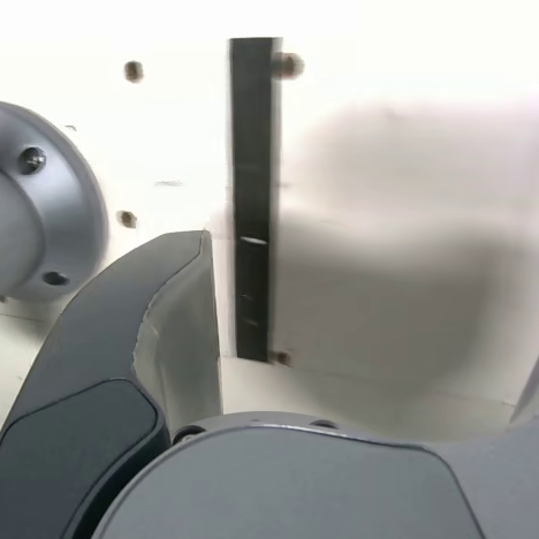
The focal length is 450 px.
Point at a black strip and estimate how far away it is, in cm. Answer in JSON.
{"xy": [251, 54], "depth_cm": 16.7}
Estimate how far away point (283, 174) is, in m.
0.184
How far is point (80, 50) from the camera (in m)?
0.187
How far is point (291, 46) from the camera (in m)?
0.161
